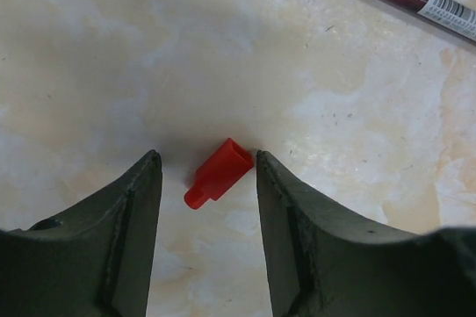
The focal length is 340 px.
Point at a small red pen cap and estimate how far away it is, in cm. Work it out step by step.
Location: (226, 167)
Opposite edges: (188, 205), (243, 149)
Apparent size = √((243 - 188)² + (205 - 149)²) = 78 px
Real size ≈ 3.4 cm
Distance from the camera = focal length · real size / apparent size = 340 · 3.4 / 78 = 14.8 cm
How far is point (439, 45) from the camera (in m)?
0.130
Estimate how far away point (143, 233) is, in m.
0.109
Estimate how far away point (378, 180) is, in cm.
15.3
